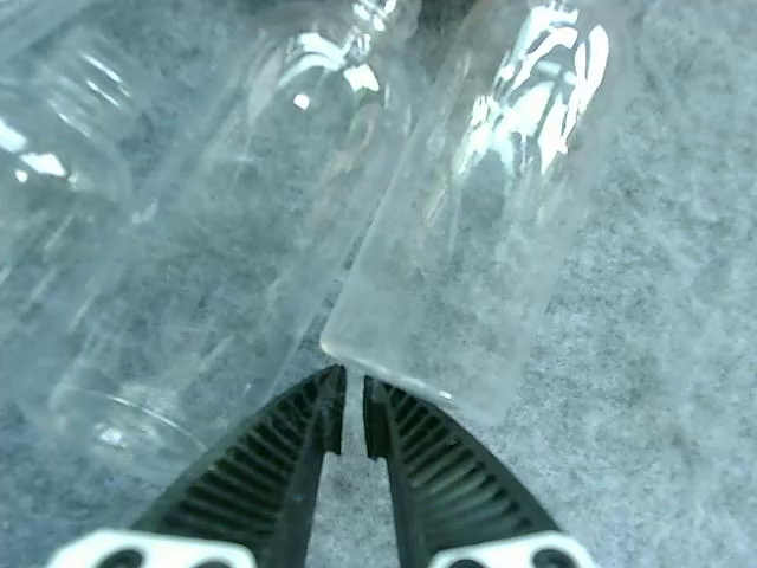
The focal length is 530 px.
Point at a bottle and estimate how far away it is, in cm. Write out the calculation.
Location: (440, 307)
Edges: (404, 154), (577, 227)
Apparent span = sqrt((577 - 404)^2 + (227 - 154)^2) = 188 px
True span: about 5.1 cm
Distance from the camera = focal length * true span / apparent span = 530 * 5.1 / 188 = 14.4 cm
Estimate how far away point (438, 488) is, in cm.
8.8
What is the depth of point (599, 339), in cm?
14.3
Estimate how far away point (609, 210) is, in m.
0.15
